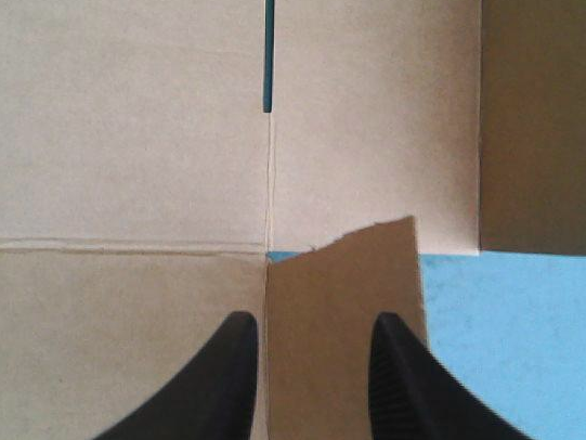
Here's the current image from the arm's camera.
The picture puts the surface at 316,95 at a depth of 9.4 inches.
The estimated depth of the surface at 182,173 from the camera is 8.8 inches.
Measured from the camera, the farther of the surface at 526,271 and the surface at 391,348 is the surface at 526,271.
Of the surface at 458,121 and the surface at 74,12, the more distant from the viewpoint is the surface at 458,121.
